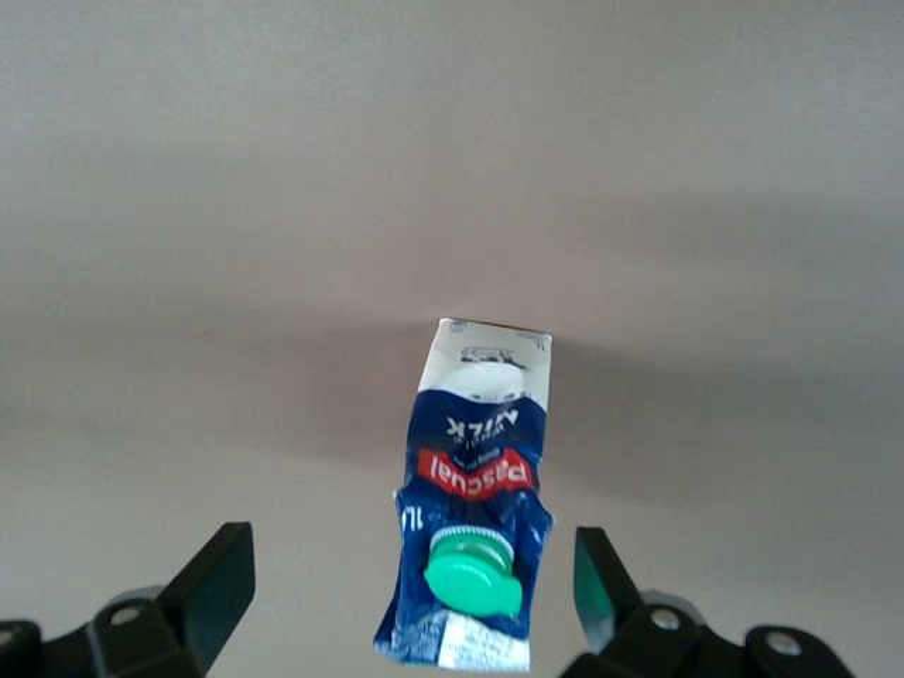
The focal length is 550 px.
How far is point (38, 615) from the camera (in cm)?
53.7
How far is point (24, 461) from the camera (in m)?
0.462
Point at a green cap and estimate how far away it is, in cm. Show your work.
Pixel: (469, 571)
Endpoints: (473, 527), (473, 615)
Span in the image = 615 - 527 = 88 px
Physical span ≈ 3.3 cm
Distance from the camera = focal length × physical span / span in the image = 550 × 3.3 / 88 = 20.6 cm
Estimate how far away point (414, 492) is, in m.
0.199
